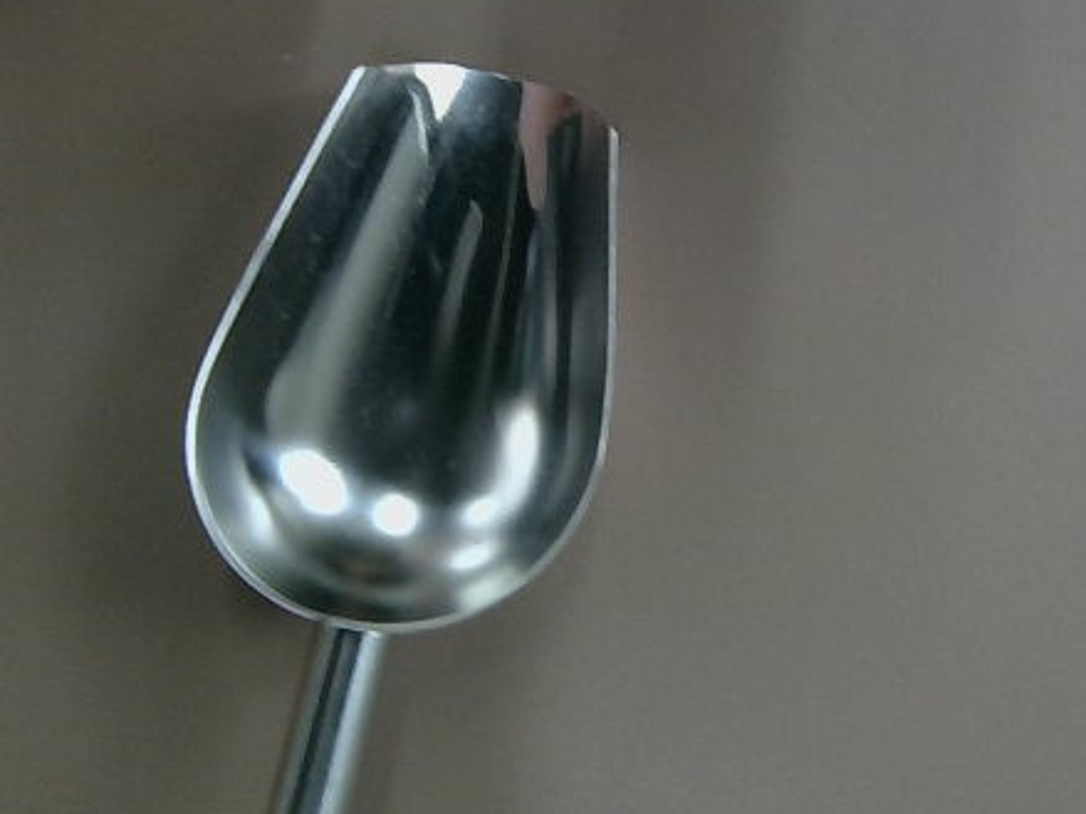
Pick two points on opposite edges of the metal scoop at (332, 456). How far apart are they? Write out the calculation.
Actual span ≈ 9.3 cm
Endpoints: (195, 388), (543, 562)
Span in the image = √((543 − 195)² + (562 − 388)²) = 389 px
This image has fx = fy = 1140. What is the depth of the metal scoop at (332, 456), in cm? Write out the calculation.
Depth = focal length × actual span ÷ span in the image = 1140 × 9.3 ÷ 389 = 27.3 cm
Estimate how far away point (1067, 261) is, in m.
0.32
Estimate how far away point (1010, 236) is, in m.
0.32
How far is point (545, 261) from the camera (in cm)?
29.7
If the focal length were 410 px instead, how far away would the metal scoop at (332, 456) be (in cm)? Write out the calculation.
Depth = focal length × actual span ÷ span in the image = 410 × 9.3 ÷ 389 = 9.8 cm
